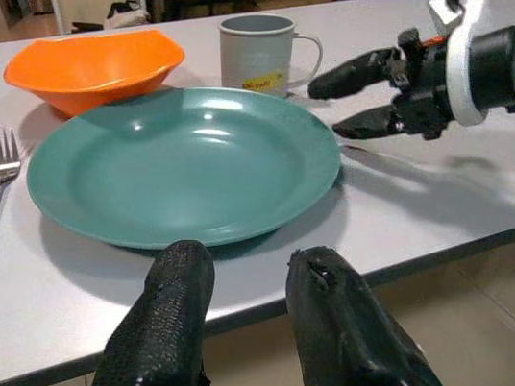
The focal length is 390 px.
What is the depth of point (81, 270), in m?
0.24
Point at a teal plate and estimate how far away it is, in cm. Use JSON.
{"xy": [209, 165], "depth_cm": 33.2}
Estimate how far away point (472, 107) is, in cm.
24.8
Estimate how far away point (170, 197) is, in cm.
30.1
